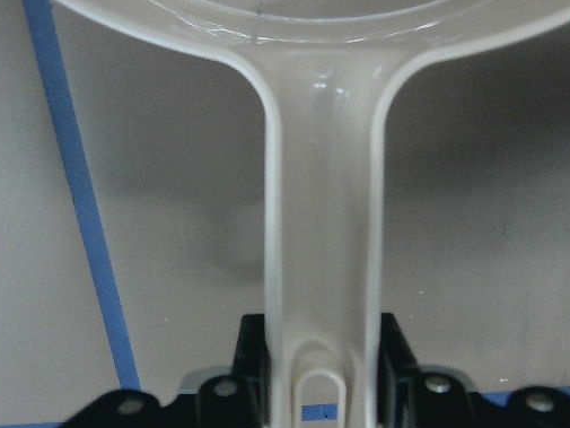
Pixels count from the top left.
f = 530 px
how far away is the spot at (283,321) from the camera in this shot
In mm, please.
155

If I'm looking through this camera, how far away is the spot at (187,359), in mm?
250

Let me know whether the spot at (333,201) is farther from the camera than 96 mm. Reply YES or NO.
YES

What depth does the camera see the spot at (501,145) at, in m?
0.211

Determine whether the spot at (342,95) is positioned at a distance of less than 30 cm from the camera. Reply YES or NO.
YES

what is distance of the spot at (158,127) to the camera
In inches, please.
8.2

